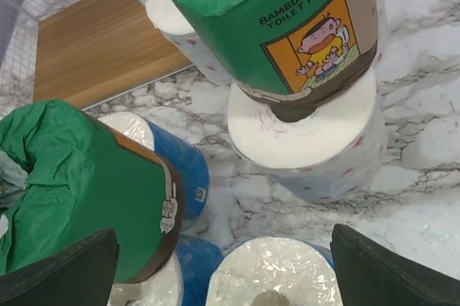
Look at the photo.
**Would denying that the green-wrapped paper towel roll seen at [288, 23] is to the right of the white roll seen at [164, 13] be a mistake?**
yes

**To shift the view from the green-wrapped paper towel roll seen at [288, 23] toward the white roll seen at [164, 13], should the camera pan right or left?**
left

